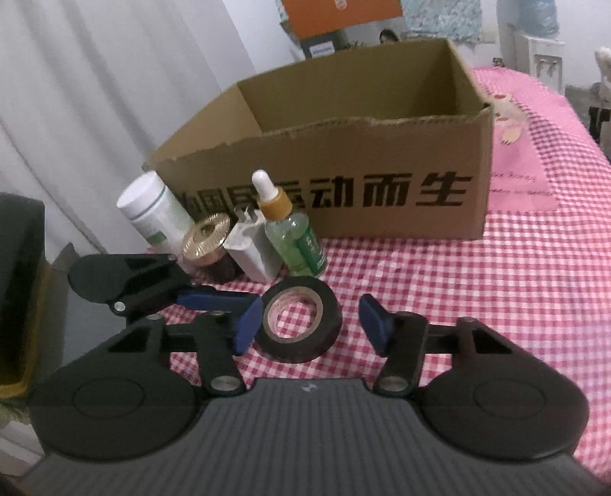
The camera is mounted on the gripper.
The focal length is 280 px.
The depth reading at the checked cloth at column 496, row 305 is 153 millimetres.
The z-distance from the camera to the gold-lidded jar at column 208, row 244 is 233 millimetres.
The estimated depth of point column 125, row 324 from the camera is 129 millimetres.
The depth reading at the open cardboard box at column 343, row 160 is 175 millimetres.
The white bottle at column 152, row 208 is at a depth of 227 millimetres.
